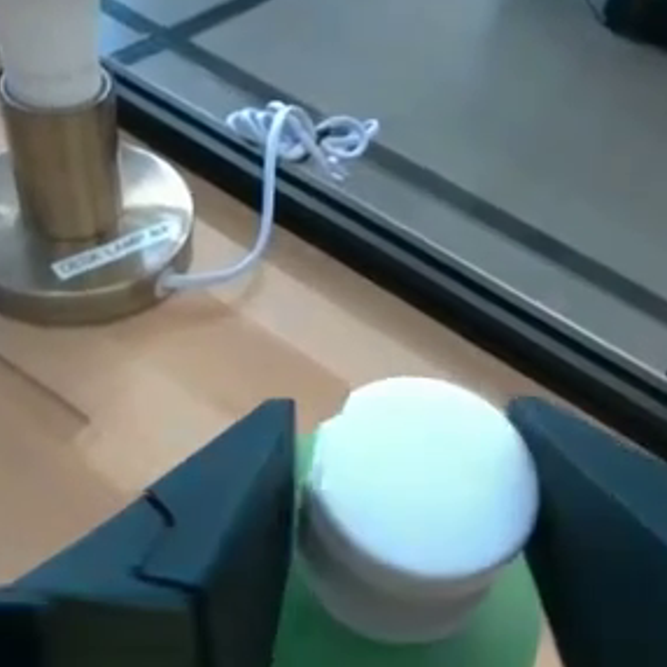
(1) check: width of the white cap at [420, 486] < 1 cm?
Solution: No
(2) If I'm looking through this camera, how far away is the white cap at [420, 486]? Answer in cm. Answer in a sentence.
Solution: It's 8.7 cm away.
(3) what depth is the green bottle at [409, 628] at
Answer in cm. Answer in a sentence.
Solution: It's about 9.1 cm away.
